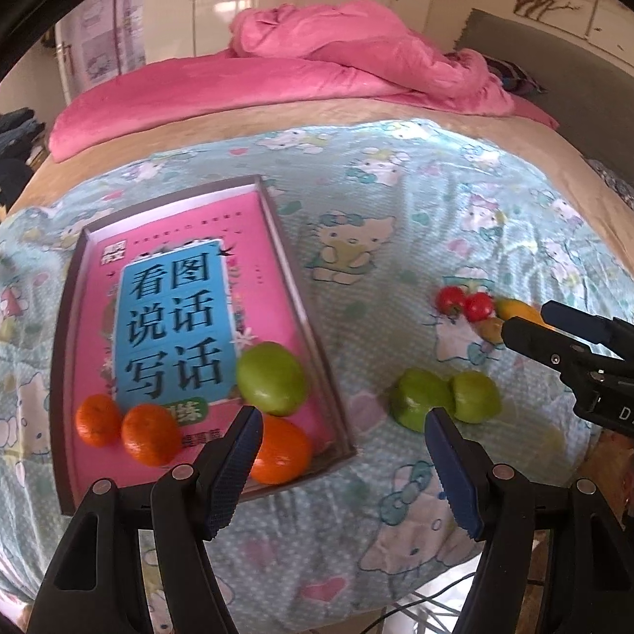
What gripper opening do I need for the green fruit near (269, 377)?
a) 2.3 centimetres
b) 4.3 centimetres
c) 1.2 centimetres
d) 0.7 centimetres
b
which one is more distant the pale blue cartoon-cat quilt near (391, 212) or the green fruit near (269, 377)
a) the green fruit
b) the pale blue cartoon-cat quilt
b
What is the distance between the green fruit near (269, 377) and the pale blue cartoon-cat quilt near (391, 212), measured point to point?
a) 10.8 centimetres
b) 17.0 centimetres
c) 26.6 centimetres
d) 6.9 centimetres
c
